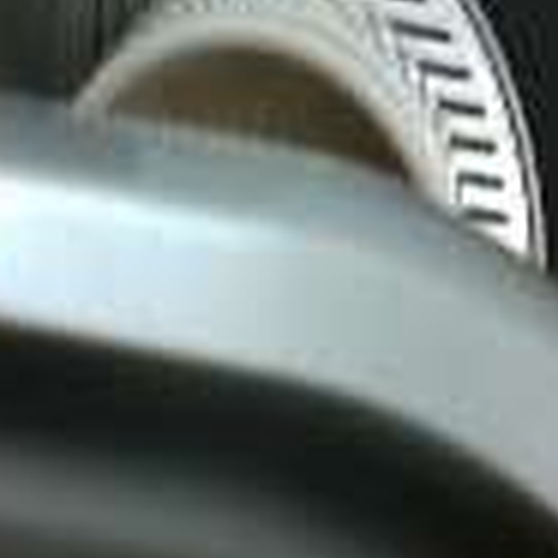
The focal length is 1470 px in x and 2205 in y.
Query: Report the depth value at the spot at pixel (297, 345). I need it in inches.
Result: approx. 3.9in
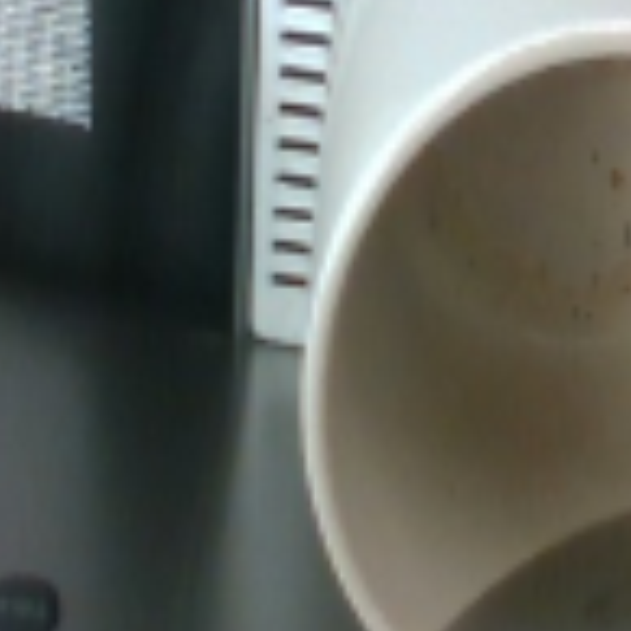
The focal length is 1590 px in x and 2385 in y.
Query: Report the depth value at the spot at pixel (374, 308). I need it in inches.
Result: approx. 11.4in
